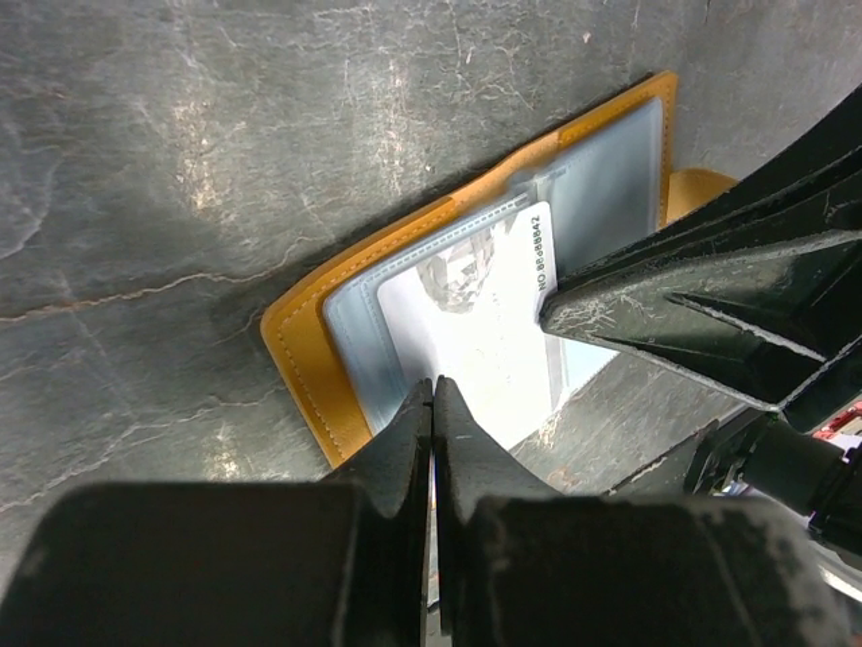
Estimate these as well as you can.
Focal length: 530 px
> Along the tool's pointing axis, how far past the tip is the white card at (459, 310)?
About 0.016 m, forward only.
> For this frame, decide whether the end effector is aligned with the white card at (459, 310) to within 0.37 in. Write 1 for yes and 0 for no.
0
